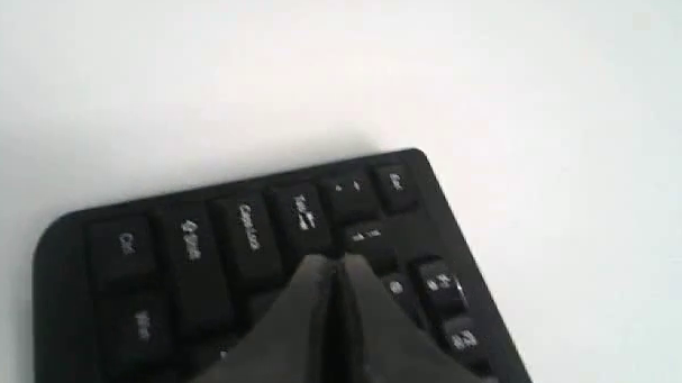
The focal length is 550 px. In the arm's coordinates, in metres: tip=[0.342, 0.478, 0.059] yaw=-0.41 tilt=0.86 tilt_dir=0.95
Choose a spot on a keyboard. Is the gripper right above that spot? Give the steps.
Keyboard: at (148, 286)
Going straight down, the gripper lands at: (276, 367)
Gap right in the image: about -0.042 m
Gap up in the image: about 0.019 m
Image right, in the arm's axes = (cos(yaw), sin(yaw)) = (cos(-0.41), sin(-0.41)) = (0.917, -0.399)
Image up, in the arm's axes = (-sin(yaw), cos(yaw)) = (0.399, 0.917)
Move = gap right * image right + gap up * image up = -0.042 * (0.917, -0.399) + 0.019 * (0.399, 0.917) = (-0.031, 0.034) m
New position = tip + move = (0.342, 0.478) + (-0.031, 0.034) = (0.311, 0.512) m
Distance to move = sqrt((-0.031)^2 + 0.034^2) = 0.046 m
Lined up (within 0.02 m)? 0.046 >= 0.02, so no
